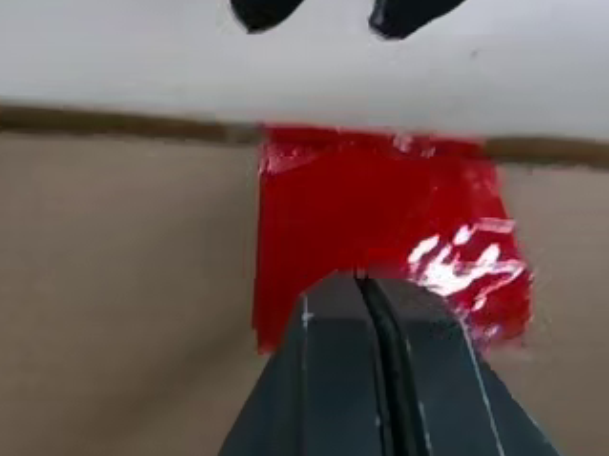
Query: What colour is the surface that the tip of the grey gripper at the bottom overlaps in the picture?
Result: Red
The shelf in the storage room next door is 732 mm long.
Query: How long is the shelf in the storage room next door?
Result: The shelf is 732 mm long.
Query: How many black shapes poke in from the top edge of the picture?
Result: There are two black shapes at the top edge.
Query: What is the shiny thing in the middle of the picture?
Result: It looks like a piece of glossy red tape.
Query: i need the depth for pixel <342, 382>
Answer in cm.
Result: 6.5 centimeters
